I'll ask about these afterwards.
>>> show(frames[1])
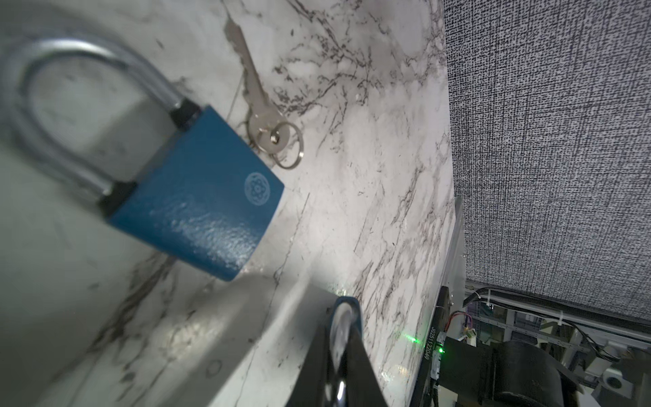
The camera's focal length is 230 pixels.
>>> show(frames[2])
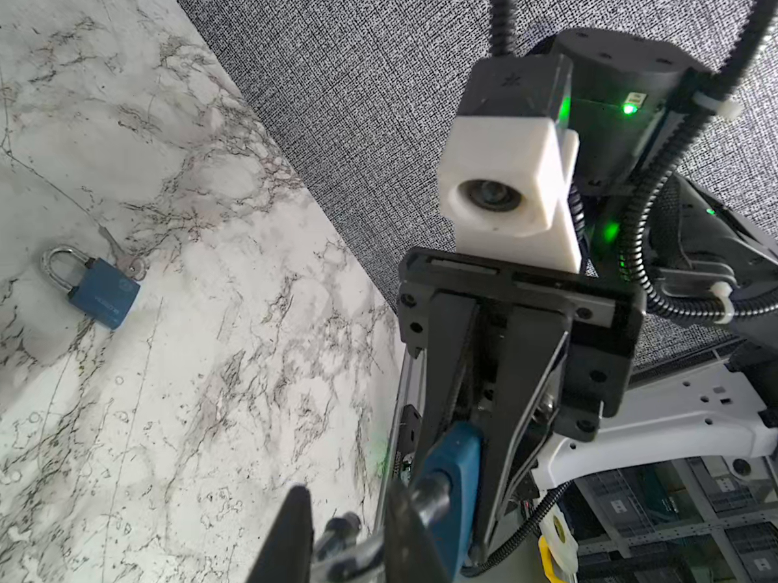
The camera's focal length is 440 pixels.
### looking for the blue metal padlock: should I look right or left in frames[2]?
Left.

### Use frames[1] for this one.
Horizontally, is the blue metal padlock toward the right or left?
Left.

